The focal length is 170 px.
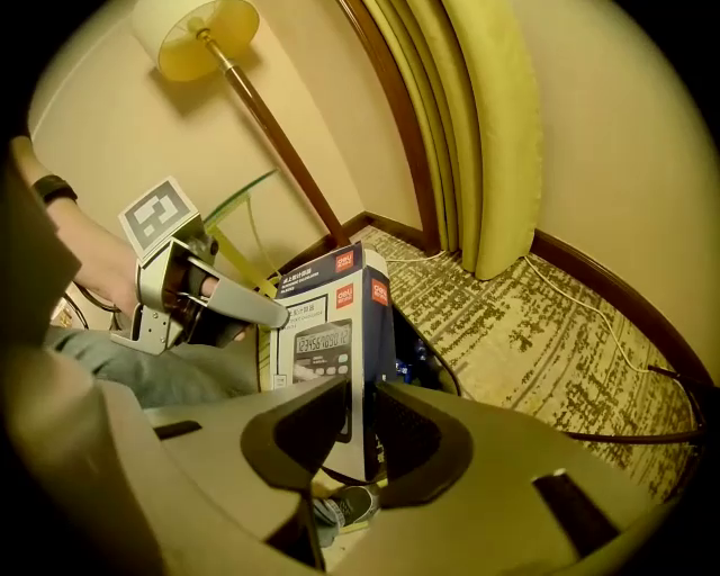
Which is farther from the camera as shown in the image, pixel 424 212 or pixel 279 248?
pixel 279 248

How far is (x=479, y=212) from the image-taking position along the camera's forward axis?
1.301 ft

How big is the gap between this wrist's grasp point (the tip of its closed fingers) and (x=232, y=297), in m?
0.101

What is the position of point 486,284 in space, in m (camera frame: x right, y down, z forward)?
(0.459, -0.028, 0.536)

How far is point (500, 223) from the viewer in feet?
1.189

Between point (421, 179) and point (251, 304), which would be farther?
point (421, 179)

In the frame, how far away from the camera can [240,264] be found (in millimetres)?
420

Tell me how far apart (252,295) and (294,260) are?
103.1cm

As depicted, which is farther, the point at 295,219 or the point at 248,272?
the point at 295,219

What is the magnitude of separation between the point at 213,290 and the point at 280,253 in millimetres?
1010

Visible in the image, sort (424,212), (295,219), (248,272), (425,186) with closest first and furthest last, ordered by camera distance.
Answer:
(248,272)
(425,186)
(424,212)
(295,219)

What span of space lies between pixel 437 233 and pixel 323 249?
730 millimetres

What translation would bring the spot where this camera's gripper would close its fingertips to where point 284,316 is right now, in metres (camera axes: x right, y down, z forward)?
(-0.061, -0.031, 0.036)

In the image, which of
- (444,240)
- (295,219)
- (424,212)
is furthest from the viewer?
(295,219)

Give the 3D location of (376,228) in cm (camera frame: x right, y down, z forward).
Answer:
(10.1, -40.7, 105.8)

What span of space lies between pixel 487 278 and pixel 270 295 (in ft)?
2.436

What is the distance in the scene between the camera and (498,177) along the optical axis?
0.907ft

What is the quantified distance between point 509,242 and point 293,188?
102.8cm

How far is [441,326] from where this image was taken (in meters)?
0.523

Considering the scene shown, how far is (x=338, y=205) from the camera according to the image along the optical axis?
1.003 metres

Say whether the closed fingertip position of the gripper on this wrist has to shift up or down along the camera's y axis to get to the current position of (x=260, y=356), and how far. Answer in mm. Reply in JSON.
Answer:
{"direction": "down", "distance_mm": 292}

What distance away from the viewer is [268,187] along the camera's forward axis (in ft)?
2.499

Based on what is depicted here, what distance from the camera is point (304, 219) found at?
956mm

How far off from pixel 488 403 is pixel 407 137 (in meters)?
0.789

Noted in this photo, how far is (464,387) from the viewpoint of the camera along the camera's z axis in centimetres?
38.9

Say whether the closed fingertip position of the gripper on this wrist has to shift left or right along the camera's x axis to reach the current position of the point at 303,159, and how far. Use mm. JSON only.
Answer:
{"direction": "left", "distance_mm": 305}

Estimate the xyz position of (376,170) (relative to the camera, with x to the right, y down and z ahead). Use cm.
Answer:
(7.1, -55.4, 67.5)
